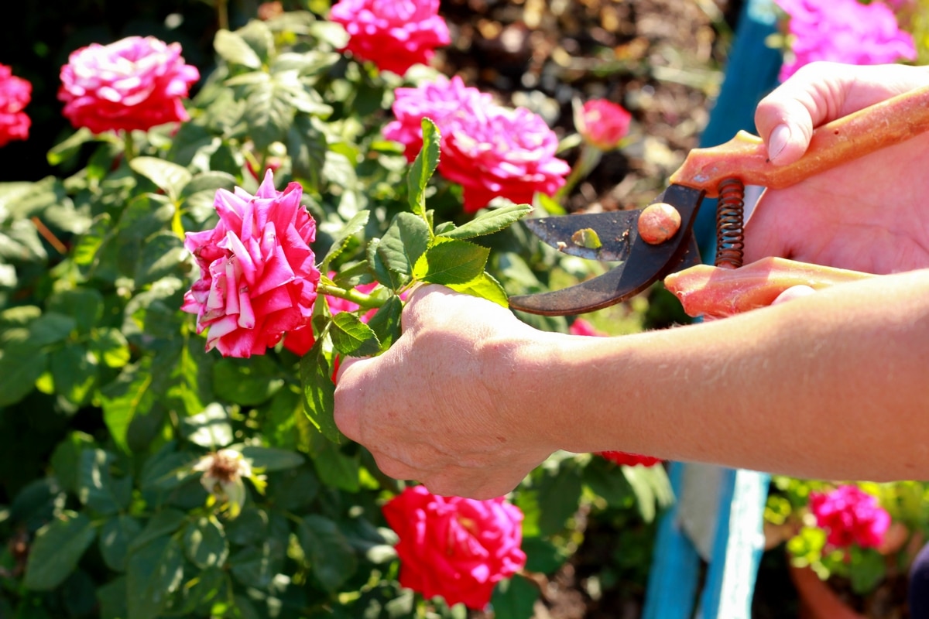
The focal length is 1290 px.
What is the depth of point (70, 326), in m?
0.655
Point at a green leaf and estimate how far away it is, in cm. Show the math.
Pixel: (319, 391)
Opposite edges: (313, 344), (330, 440)
Size in pixels = √((330 - 313)² + (440 - 344)²) = 97 px
Real size ≈ 3.9 cm
Depth = focal length · real size / size in pixels = 1290 · 3.9 / 97 = 51.9 cm
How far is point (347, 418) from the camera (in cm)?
50.7
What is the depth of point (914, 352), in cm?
39.1
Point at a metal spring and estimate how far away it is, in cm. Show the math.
Pixel: (730, 224)
Opposite edges: (728, 268), (731, 178)
Size in pixels = √((731 - 728)² + (268 - 178)²) = 90 px
Real size ≈ 3.9 cm
Depth = focal length · real size / size in pixels = 1290 · 3.9 / 90 = 55.9 cm
